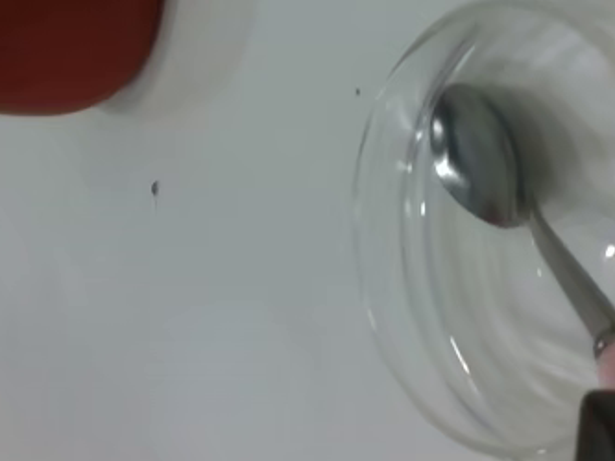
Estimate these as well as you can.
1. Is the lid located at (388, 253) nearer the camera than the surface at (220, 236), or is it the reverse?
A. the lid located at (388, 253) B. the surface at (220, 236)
A
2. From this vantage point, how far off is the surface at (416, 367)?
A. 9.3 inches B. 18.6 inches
A
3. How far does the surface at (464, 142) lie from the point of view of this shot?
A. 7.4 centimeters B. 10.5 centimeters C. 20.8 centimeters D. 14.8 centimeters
C
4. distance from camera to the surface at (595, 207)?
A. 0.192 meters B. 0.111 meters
A
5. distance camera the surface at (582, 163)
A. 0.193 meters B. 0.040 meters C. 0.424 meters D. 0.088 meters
A
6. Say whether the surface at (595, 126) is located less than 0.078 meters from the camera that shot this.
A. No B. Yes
A
